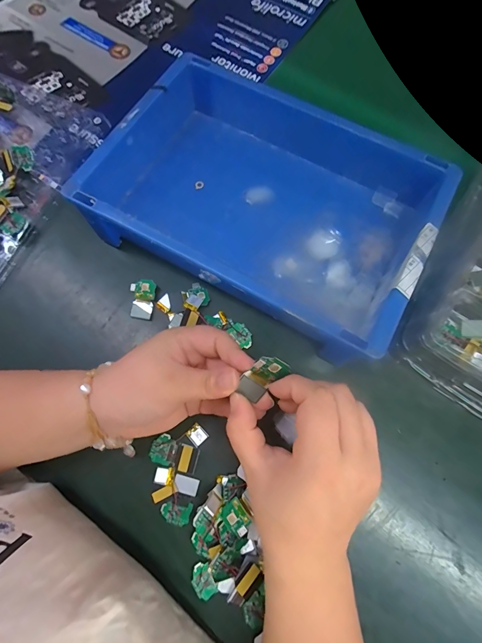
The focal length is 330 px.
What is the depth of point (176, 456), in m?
0.29
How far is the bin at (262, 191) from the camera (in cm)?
33.1
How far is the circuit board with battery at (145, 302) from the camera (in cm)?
33.3
